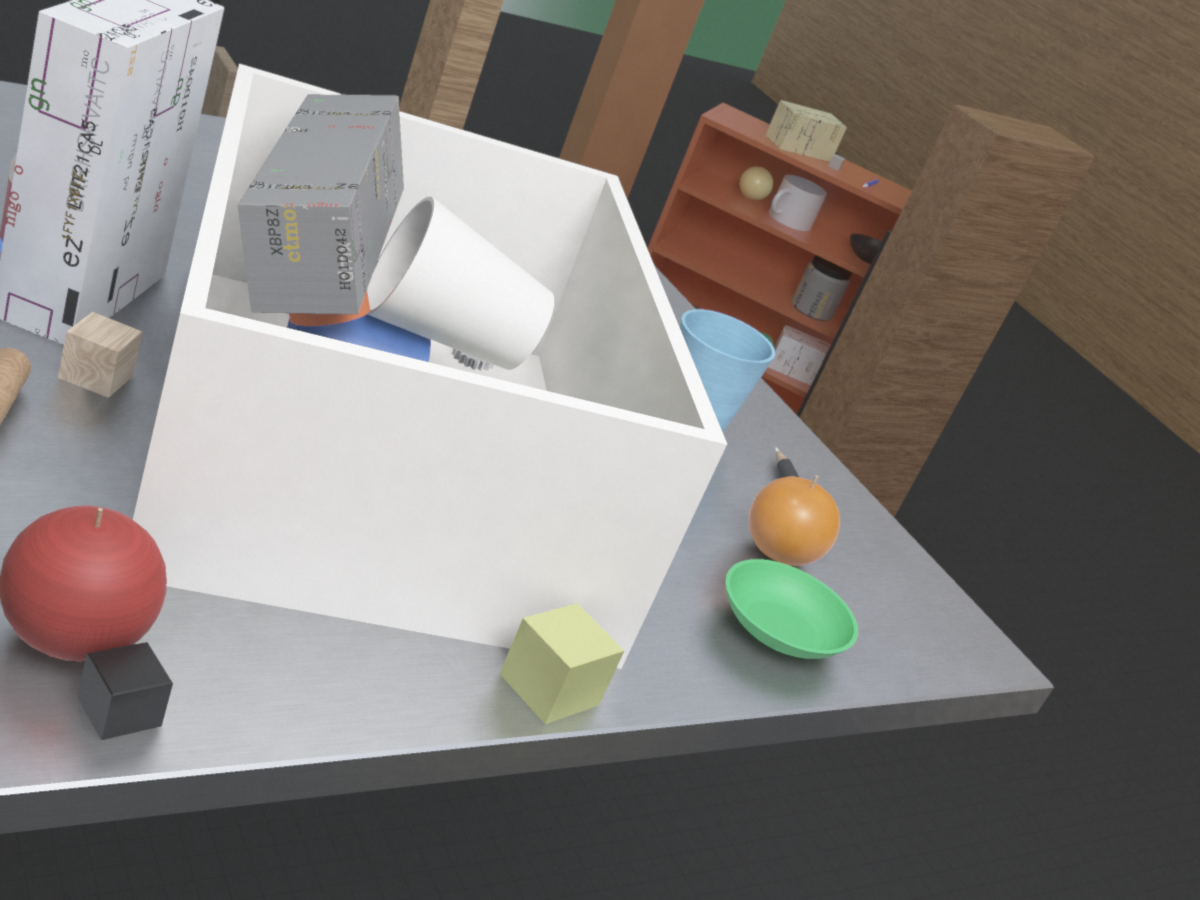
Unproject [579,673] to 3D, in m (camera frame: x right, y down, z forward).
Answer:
(-0.012, 0.125, 0.777)

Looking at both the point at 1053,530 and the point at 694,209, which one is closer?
the point at 694,209

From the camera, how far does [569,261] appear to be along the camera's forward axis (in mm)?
1130

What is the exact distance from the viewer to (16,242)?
909mm

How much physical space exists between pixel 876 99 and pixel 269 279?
5.083m

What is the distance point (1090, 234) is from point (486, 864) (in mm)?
3533

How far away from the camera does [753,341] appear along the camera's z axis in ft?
3.829

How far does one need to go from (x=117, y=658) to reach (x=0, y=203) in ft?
1.802

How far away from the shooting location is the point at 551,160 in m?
1.082

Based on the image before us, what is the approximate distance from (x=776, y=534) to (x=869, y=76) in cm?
497.2

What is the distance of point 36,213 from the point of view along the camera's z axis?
89.7 cm

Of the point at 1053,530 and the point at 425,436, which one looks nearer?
the point at 425,436

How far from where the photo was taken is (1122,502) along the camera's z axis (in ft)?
12.033

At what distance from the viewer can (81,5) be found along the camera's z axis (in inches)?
34.19

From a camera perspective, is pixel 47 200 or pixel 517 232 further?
pixel 517 232

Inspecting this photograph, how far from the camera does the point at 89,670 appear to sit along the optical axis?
0.667 meters

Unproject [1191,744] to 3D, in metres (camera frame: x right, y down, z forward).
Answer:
(1.173, 0.584, 2.744)
